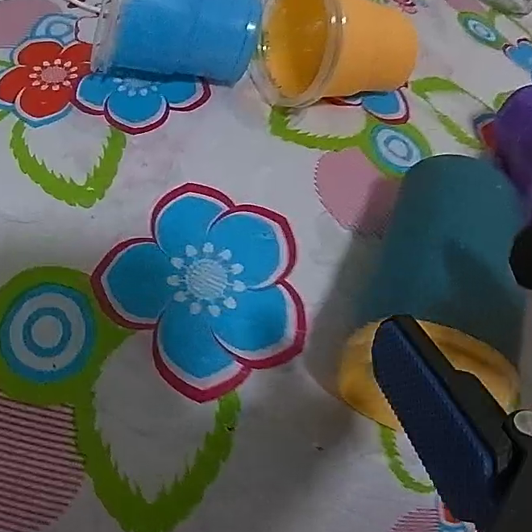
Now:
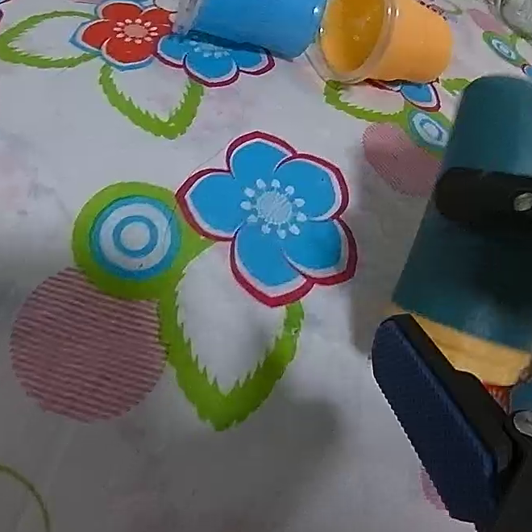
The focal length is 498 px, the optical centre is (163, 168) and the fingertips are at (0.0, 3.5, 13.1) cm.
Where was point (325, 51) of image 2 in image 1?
[271, 69]
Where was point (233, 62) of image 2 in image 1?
[162, 98]
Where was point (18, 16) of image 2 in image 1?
out of view
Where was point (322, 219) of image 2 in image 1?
[264, 286]
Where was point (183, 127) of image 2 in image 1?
[102, 190]
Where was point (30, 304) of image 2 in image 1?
out of view
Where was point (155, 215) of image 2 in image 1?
[68, 305]
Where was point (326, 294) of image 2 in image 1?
[267, 379]
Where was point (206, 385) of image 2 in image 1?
[129, 495]
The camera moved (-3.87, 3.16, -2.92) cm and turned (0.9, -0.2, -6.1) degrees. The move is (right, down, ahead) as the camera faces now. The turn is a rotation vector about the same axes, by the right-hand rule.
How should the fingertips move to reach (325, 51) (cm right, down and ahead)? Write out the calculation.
In image 1: (271, 69)
Lens distortion: too large to triangulate
Depth ~ 31.4 cm
Right of the camera ~ 10.8 cm
Down from the camera ~ -7.8 cm
From the fingertips = (right, down, depth) - fingertips = (10.8, -7.8, 31.4) - (0.0, 3.5, 13.1) = (10.8, -11.3, 18.3) cm
Between the fingers? no
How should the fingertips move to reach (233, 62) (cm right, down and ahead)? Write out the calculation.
In image 1: (162, 98)
Lens distortion: small
With the camera's turn undone = (162, 98) rotated by (-0.9, 0.2, 6.1) degrees = (171, 106)
Disparity in x = 171 - 233 = -62 px
Pixels from centre = 171 - 163 = 8 px
Depth = (focal length * move right - pixels from centre * move ahead) / disparity = (498 * (-3.87) - 8 * (-2.92)) / (-62) = (-1927.26 - (-23.36)) / (-62) = -1903.9 / (-62) = 30.7 cm
Right of the camera ~ 4.4 cm
Down from the camera ~ -6.7 cm
From the fingertips = (right, down, depth) - fingertips = (4.4, -6.7, 30.7) - (0.0, 3.5, 13.1) = (4.4, -10.2, 17.6) cm
Between the fingers? no
